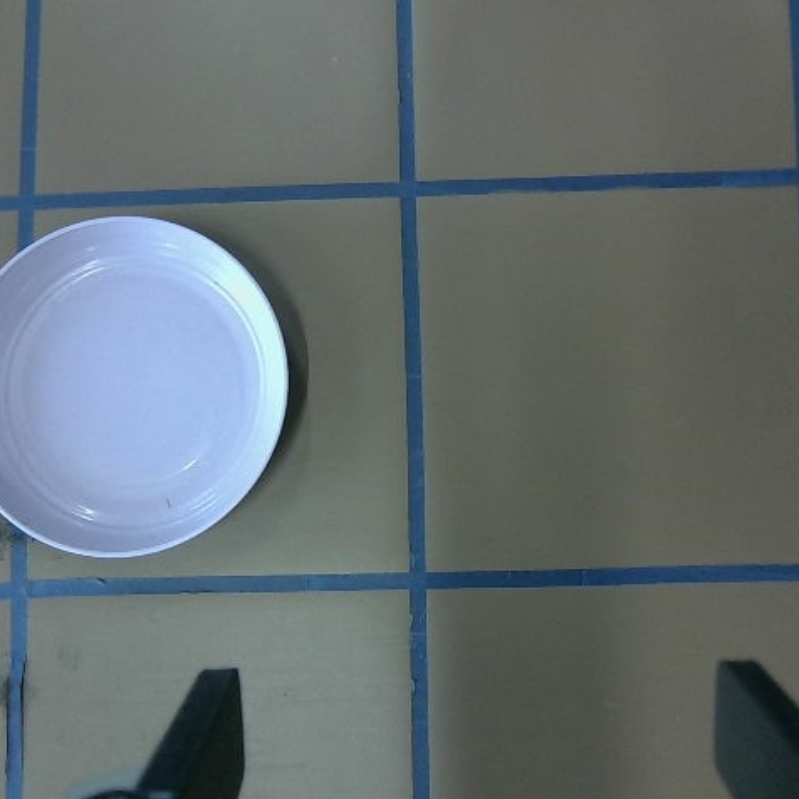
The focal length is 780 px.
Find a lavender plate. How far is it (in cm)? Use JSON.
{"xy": [120, 383], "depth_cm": 46.9}
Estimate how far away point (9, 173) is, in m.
0.487
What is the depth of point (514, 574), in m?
0.455
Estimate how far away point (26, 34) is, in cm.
49.4
